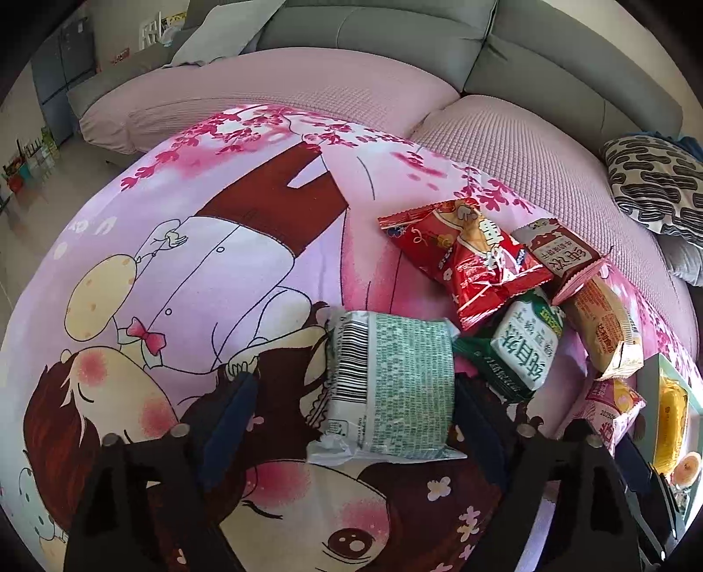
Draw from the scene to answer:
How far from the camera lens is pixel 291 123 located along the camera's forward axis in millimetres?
227

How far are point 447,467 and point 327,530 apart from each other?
2.49 inches

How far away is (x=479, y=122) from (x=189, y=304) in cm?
44.3

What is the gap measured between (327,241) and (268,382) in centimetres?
8.1

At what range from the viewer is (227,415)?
0.244 feet

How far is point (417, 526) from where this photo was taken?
0.090 metres

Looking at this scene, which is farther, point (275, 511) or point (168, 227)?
point (168, 227)

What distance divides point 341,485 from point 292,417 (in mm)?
38

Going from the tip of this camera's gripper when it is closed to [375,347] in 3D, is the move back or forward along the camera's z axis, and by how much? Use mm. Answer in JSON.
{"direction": "back", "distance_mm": 25}

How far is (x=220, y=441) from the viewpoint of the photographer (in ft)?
0.220

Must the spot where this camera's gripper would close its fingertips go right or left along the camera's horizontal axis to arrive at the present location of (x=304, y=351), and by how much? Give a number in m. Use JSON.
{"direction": "left", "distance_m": 0.021}

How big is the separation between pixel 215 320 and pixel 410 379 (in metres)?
0.093

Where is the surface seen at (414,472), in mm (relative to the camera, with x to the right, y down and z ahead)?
(30, 78, 104)

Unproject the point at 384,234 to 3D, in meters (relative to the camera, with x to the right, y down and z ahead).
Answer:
(0.021, -0.041, 0.157)

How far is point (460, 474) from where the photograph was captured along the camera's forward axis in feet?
0.339

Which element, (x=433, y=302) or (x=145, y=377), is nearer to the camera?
(x=145, y=377)

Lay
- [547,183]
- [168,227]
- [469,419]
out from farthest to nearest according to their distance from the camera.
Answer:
1. [547,183]
2. [168,227]
3. [469,419]

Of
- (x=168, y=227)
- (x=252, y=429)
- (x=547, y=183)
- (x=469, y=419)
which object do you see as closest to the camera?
(x=469, y=419)

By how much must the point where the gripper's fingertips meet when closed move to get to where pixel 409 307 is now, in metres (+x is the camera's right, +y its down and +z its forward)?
(0.032, -0.032, 0.009)

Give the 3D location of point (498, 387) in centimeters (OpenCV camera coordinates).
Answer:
(7.9, 4.5, 12.4)

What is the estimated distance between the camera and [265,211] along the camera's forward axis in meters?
0.153

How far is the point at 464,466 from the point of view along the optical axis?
105 mm

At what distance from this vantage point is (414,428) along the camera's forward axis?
0.301ft

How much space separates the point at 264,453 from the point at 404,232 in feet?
0.438

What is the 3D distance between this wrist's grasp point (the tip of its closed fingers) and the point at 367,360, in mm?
31

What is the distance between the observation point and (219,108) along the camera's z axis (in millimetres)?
329
